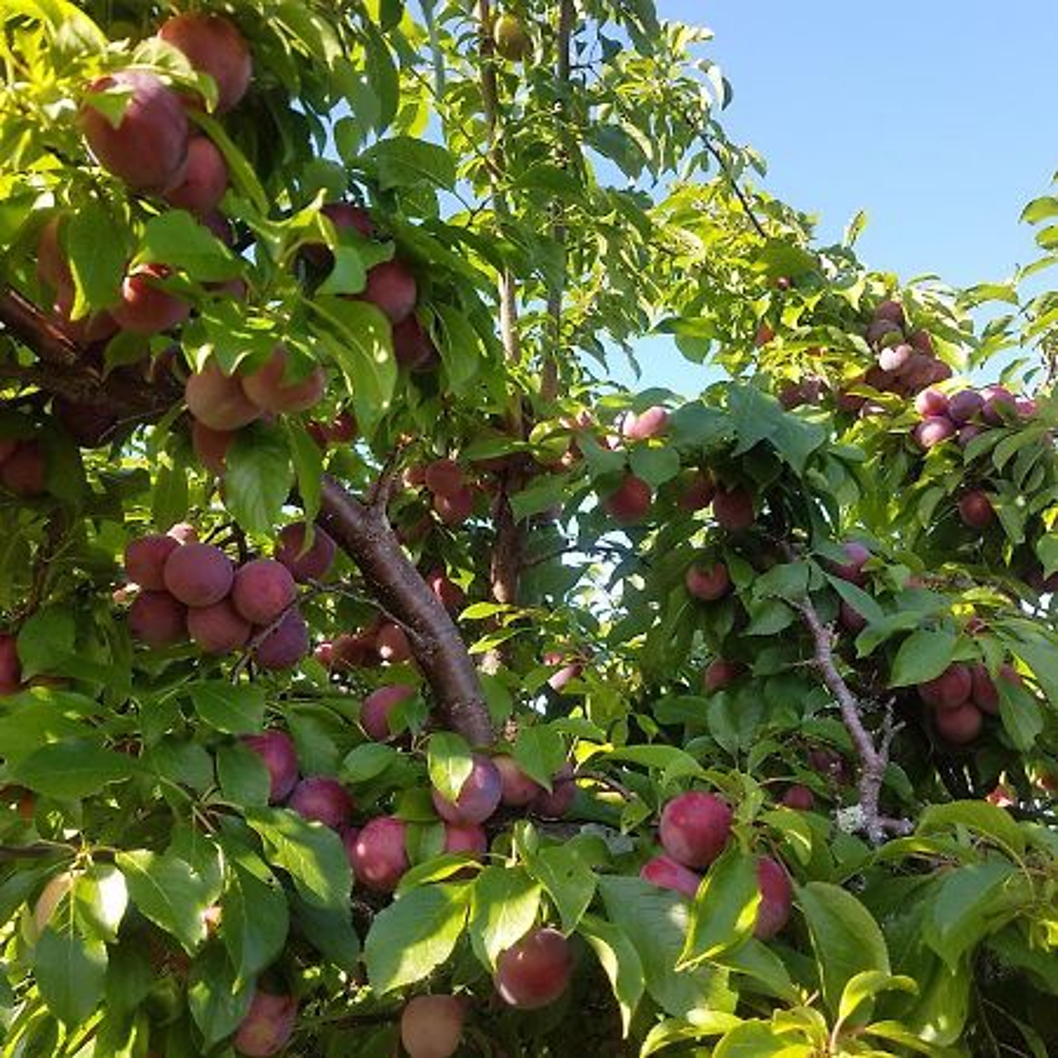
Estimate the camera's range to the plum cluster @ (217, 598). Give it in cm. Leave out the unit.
119.8
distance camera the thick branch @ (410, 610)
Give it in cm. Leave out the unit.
121.5
